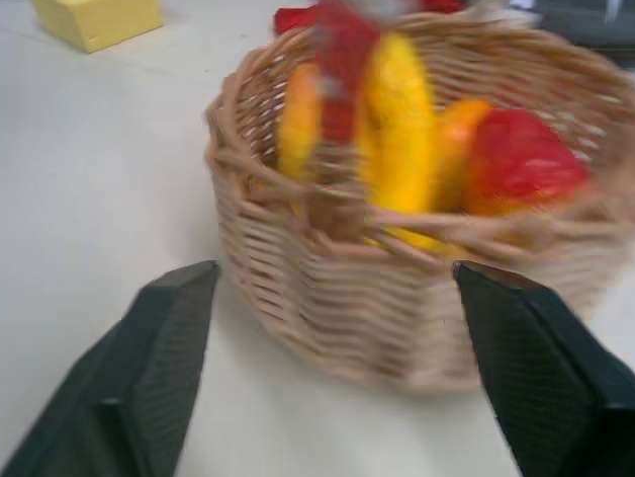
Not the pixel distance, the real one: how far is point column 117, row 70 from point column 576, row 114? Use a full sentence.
The direct distance between point column 117, row 70 and point column 576, row 114 works out to 17 inches.

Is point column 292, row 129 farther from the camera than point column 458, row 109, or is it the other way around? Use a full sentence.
Comparing point column 292, row 129 with point column 458, row 109, the object at greater depth is point column 458, row 109.

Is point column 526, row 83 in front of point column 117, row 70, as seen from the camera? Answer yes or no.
Yes.

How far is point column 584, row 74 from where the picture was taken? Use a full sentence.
The estimated depth of point column 584, row 74 from the camera is 9 inches.

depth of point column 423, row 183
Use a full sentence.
The estimated depth of point column 423, row 183 from the camera is 8 inches.

